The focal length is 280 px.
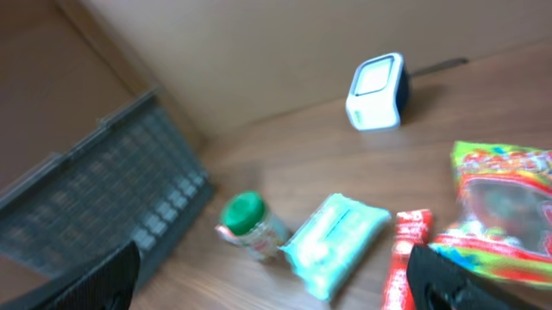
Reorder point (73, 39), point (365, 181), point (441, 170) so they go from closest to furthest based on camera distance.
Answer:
point (441, 170) → point (365, 181) → point (73, 39)

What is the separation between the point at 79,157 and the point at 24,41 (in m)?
0.60

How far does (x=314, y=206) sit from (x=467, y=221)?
8.93 inches

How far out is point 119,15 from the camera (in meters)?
0.88

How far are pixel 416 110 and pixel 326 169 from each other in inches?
7.39

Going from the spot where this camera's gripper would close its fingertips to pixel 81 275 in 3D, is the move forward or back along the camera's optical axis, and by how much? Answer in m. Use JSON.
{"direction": "back", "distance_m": 0.027}

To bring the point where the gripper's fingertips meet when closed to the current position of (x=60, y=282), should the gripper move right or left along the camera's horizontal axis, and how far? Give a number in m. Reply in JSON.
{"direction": "left", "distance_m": 0.049}

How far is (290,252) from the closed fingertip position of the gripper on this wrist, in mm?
260

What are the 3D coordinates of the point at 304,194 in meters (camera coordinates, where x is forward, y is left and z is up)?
(0.480, -0.054, -0.069)

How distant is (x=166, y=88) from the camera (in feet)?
3.38

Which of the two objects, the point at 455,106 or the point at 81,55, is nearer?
the point at 455,106

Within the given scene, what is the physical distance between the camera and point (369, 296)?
0.925 feet

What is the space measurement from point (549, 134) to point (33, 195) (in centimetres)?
70.7

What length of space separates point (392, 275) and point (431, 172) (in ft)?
0.52

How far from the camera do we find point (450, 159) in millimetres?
362

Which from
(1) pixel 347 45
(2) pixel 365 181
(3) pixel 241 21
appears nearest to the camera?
(2) pixel 365 181

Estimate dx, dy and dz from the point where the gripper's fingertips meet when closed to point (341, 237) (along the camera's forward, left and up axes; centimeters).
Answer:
(22.9, -7.8, -6.2)

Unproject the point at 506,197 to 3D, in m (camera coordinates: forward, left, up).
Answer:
(0.244, -0.205, -0.038)

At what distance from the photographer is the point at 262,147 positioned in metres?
0.75

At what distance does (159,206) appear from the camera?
0.59 meters

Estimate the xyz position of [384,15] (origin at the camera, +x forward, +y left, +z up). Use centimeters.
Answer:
(53.7, -21.4, 26.9)

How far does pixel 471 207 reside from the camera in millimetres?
251

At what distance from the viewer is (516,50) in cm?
46.5

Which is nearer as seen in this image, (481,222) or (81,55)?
(481,222)

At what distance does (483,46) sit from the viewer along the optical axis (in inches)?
19.55

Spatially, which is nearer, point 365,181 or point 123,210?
point 365,181

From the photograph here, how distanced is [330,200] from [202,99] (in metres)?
0.74
